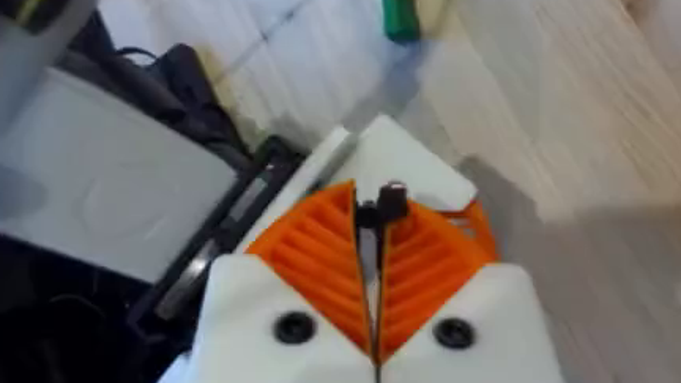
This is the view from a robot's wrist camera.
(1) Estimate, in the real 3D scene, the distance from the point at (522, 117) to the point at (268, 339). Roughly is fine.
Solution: 29cm.
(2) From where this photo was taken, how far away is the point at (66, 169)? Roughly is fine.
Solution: 20cm.
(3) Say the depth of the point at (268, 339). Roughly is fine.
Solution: 14cm.
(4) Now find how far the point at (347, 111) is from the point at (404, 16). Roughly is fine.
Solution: 8cm.
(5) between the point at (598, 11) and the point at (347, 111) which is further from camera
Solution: The point at (347, 111).
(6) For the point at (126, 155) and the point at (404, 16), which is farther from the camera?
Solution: The point at (404, 16).
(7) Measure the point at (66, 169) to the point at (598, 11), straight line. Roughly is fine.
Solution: 32cm.
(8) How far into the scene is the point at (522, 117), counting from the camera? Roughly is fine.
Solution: 38cm.
